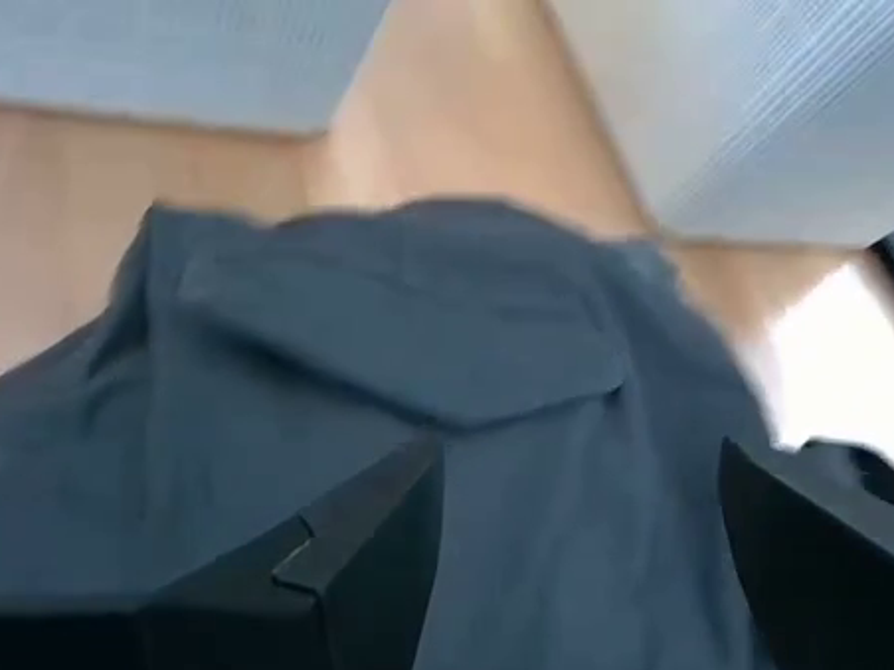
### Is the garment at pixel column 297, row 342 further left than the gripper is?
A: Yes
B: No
A

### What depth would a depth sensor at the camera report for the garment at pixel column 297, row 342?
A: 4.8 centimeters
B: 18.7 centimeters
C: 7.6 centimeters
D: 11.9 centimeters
B

